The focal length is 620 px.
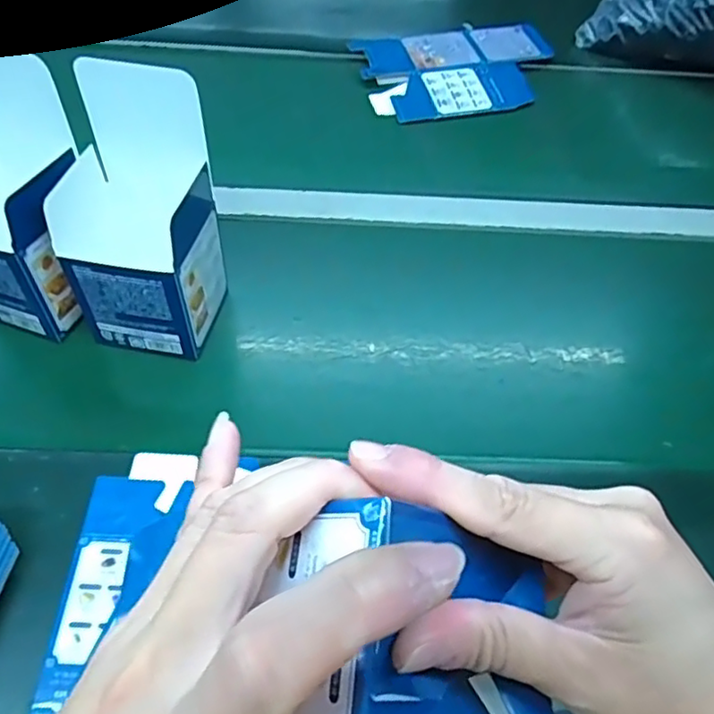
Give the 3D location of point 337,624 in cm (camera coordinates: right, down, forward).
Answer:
(-0.3, 4.8, 11.0)

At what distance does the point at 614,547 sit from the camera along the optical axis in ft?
0.542

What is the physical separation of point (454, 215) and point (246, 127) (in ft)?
0.839

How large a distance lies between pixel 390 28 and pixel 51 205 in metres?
0.517

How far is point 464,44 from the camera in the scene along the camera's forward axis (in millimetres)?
722

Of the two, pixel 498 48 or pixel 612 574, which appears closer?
pixel 612 574

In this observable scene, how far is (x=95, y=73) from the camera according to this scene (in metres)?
0.385

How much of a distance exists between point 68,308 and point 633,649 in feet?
1.426

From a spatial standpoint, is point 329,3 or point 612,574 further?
point 329,3

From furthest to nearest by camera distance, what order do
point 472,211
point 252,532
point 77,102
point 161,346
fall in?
point 472,211
point 161,346
point 77,102
point 252,532

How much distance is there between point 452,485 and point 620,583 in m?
0.052

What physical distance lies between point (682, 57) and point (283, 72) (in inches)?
18.27

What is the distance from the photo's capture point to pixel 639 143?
0.771 metres

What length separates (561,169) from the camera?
2.048 ft

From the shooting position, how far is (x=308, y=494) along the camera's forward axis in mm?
159

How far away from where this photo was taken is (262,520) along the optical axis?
0.150 metres

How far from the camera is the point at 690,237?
1.901ft

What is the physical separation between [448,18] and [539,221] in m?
0.360

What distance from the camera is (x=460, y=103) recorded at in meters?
0.670

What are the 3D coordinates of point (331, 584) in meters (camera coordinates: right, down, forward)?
(-0.005, 0.042, 0.113)

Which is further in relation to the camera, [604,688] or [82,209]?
[82,209]

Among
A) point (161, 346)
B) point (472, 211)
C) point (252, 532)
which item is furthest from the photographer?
point (472, 211)

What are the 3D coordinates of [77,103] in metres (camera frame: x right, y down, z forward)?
(-0.182, -0.165, 0.400)
